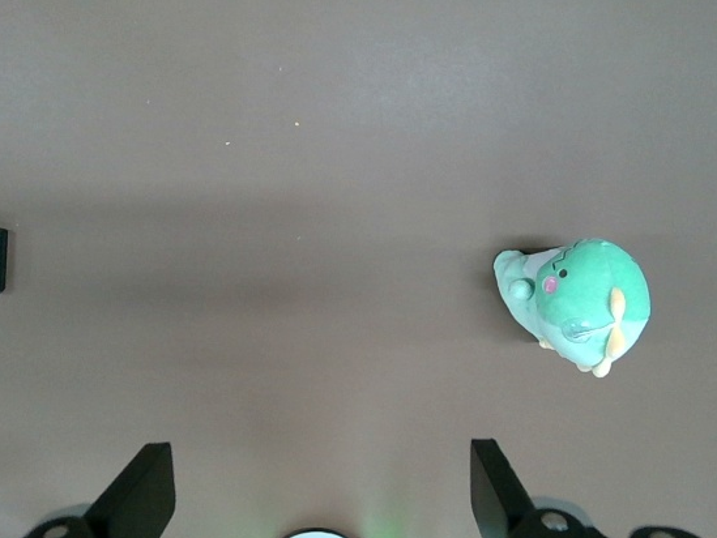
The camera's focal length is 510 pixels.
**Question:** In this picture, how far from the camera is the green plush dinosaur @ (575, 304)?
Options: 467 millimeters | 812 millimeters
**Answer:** 467 millimeters

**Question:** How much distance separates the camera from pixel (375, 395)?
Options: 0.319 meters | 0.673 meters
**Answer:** 0.673 meters

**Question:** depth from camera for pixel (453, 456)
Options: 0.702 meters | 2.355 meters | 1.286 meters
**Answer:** 0.702 meters

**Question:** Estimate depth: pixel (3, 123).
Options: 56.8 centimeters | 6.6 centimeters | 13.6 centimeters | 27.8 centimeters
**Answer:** 56.8 centimeters

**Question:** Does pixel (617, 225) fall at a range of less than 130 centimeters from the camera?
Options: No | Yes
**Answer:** Yes

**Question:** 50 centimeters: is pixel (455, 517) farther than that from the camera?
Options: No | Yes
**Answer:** Yes

